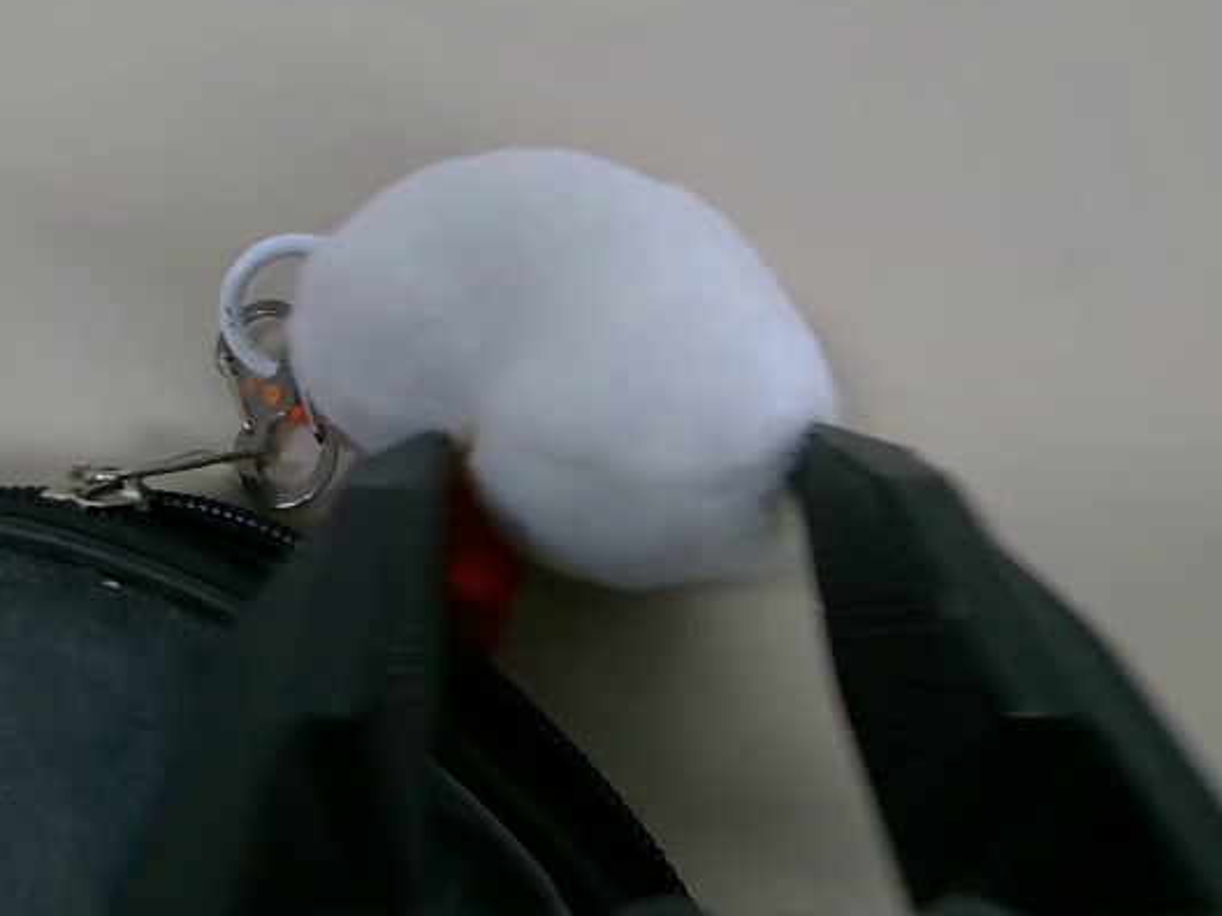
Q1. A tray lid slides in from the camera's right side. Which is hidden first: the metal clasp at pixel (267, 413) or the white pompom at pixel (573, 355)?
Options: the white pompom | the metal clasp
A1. the white pompom

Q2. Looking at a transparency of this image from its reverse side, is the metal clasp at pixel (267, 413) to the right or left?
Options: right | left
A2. right

